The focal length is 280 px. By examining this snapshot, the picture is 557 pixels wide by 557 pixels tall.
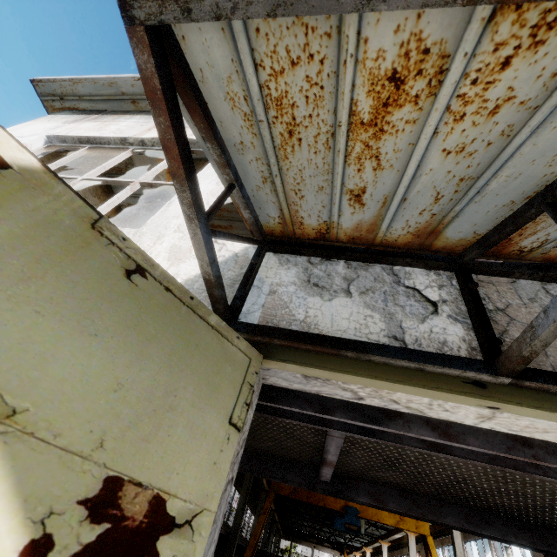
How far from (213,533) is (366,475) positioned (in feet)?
7.81

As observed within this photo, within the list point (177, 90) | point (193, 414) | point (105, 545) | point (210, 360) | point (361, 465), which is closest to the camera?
point (105, 545)

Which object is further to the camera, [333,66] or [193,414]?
[193,414]

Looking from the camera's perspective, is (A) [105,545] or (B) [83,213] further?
(B) [83,213]

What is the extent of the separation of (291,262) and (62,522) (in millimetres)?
1768

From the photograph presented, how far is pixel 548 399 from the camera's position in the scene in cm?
133

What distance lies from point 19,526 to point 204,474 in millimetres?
544

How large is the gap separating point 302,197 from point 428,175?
65 cm

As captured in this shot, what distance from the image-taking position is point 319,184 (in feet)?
4.80

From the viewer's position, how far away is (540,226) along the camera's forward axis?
1.49 meters

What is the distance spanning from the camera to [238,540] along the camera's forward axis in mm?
19391

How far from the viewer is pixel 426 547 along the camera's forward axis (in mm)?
15500

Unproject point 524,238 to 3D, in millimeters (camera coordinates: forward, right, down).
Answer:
(1639, 1447, -233)

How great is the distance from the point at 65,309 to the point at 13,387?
0.80 ft

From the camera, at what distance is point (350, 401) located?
180cm

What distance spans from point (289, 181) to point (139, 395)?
1.19m

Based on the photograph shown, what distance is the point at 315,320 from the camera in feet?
5.74

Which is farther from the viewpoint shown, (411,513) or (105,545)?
(411,513)

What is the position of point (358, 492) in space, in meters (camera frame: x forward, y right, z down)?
(3.07, 0.88, 2.36)

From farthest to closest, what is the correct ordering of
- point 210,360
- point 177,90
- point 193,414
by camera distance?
point 210,360
point 193,414
point 177,90

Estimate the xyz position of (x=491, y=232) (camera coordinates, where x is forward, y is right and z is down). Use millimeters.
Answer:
(1590, 1215, -261)

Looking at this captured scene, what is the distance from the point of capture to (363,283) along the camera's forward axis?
6.48ft

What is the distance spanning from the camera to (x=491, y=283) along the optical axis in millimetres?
1922
